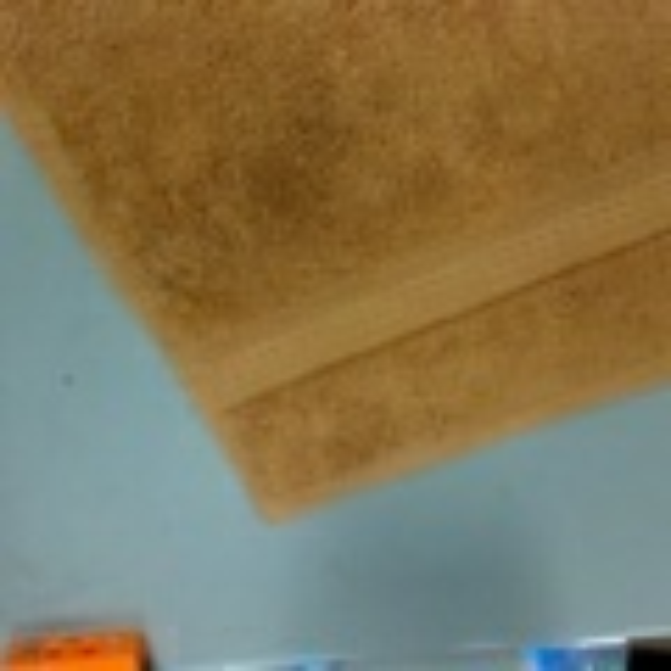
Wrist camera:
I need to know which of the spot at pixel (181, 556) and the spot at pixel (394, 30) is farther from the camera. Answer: the spot at pixel (181, 556)
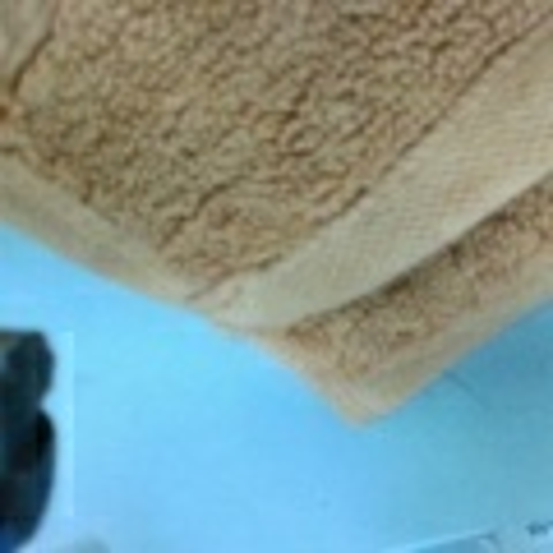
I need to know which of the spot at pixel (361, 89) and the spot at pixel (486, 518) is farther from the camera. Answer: the spot at pixel (486, 518)
